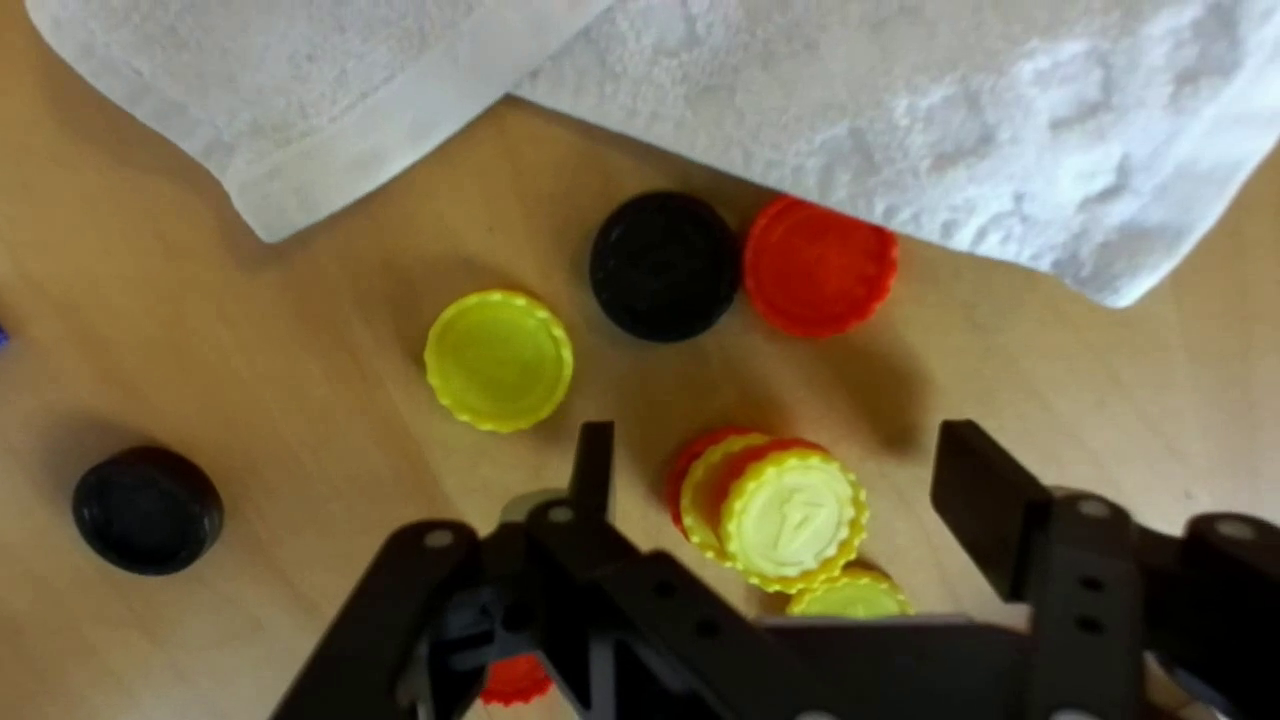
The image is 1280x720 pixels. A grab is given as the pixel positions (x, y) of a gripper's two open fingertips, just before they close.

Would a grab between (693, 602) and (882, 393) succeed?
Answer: Yes

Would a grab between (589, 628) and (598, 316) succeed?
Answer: No

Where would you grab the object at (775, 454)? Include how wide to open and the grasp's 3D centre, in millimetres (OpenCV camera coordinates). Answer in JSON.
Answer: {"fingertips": [[753, 591], [766, 378]], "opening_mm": 54, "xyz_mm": [26, 28, 166]}

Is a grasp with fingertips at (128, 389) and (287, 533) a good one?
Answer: No

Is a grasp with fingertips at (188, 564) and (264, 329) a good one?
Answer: No

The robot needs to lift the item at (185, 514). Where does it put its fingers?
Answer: [[67, 425], [233, 586]]

